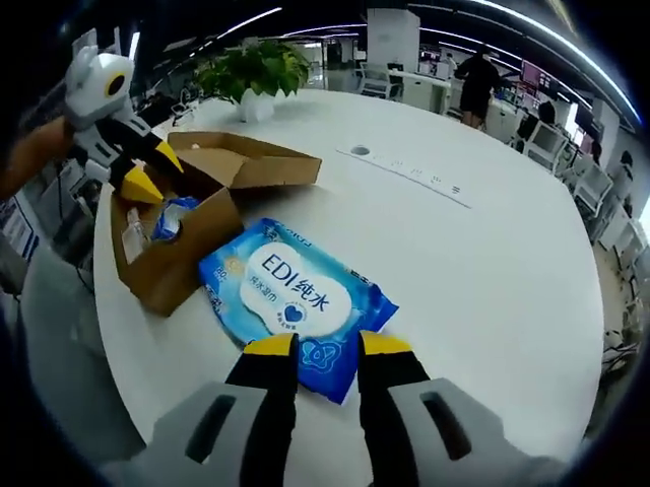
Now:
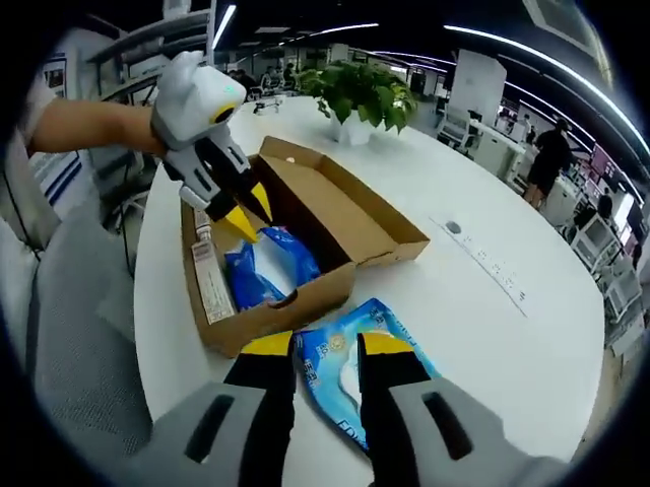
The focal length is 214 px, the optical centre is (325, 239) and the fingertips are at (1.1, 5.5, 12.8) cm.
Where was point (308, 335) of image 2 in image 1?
[203, 261]
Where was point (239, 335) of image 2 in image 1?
[153, 278]
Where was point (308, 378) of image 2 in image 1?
[213, 305]
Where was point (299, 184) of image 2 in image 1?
[199, 159]
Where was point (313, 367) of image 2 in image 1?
[214, 292]
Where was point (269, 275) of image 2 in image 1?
[173, 228]
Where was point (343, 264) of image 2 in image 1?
[217, 191]
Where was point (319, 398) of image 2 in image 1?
[226, 321]
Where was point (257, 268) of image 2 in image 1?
[164, 226]
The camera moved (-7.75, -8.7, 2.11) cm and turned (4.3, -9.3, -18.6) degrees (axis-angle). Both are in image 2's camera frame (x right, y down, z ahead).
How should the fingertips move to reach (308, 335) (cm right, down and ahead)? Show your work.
Same point in image 1: (203, 261)
Lens distortion: too large to triangulate
Depth by eye ≈ 18.4 cm
Right of the camera ≈ -1.6 cm
Down from the camera ≈ 8.9 cm
Offset = (right, down, depth) − fingertips = (-1.6, 8.9, 18.4) − (1.1, 5.5, 12.8) = (-2.7, 3.4, 5.6) cm
Between the fingers? no
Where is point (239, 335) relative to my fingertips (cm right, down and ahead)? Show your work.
Same point in image 1: (153, 278)
Lens distortion: too large to triangulate
Depth by eye ≈ 17.0 cm
Right of the camera ≈ -7.9 cm
Down from the camera ≈ 8.7 cm
Offset = (right, down, depth) − fingertips = (-7.9, 8.7, 17.0) − (1.1, 5.5, 12.8) = (-9.0, 3.2, 4.2) cm
Between the fingers? no
